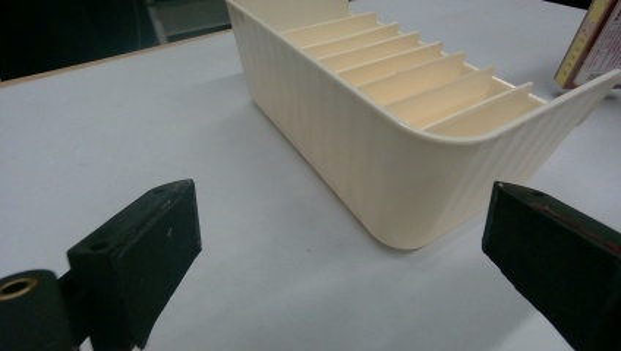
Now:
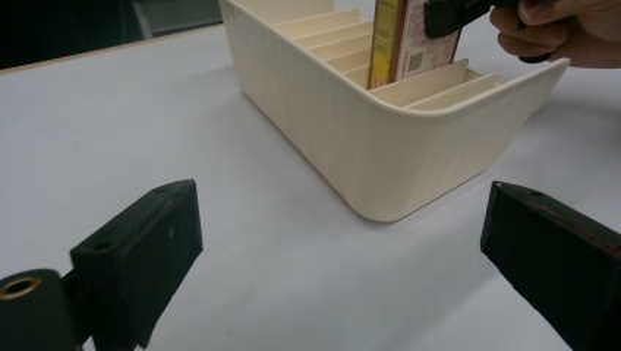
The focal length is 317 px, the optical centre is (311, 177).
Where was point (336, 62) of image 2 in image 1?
[350, 73]
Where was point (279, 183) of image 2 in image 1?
[290, 203]
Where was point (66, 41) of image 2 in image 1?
[84, 47]
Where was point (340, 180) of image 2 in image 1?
[356, 202]
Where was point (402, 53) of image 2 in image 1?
moved
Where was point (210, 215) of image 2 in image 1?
[216, 239]
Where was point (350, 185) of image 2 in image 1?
[368, 209]
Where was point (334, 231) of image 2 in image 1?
[350, 259]
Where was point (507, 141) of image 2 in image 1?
[543, 159]
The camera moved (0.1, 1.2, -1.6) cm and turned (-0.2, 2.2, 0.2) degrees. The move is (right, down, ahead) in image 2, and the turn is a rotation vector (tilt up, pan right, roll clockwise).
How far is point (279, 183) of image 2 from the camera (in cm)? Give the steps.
In image 1: (290, 203)
Lens distortion: small
Without the rotation = (290, 203) rotated by (0.2, -2.2, -0.2) degrees = (278, 202)
Disparity in y = 202 - 183 = 19 px
Pixels from centre = 202 - 177 = 25 px
Depth = (focal length × move down - pixels from centre × move ahead) / disparity = (317 × 1.2 - 25 × (-1.6)) / 19 = (380.4 - (-40)) / 19 = 420.4 / 19 = 22.1 cm
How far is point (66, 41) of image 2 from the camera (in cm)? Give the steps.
In image 1: (84, 47)
Lens distortion: small
Without the rotation = (84, 47) rotated by (0.2, -2.2, -0.2) degrees = (64, 43)
Disparity in x = 64 - 66 = -2 px, too small to triangulate
Estimated depth ≈ 149.1 cm
